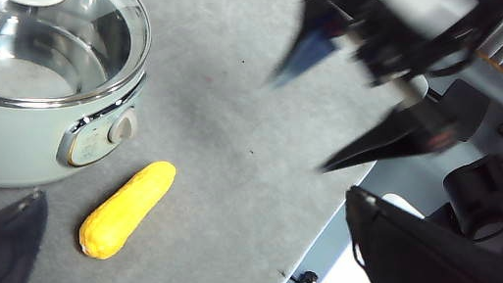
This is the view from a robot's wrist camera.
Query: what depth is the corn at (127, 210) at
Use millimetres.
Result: 429
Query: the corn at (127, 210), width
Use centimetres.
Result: 3.7
